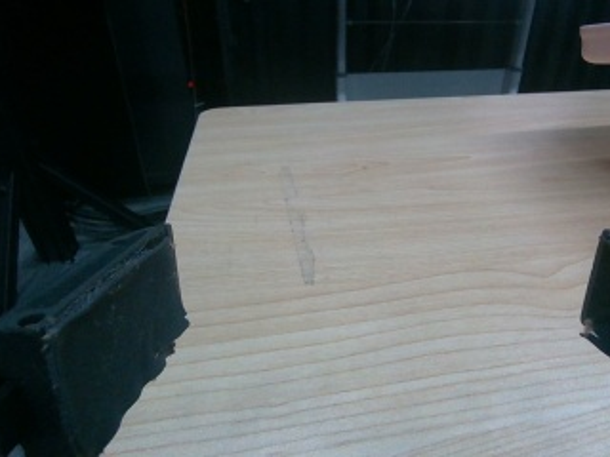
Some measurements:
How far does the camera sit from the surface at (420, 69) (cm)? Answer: 124.8 cm
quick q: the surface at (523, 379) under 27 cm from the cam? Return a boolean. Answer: true
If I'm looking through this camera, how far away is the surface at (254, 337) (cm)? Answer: 21.2 cm
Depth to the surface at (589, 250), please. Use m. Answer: 0.250 m
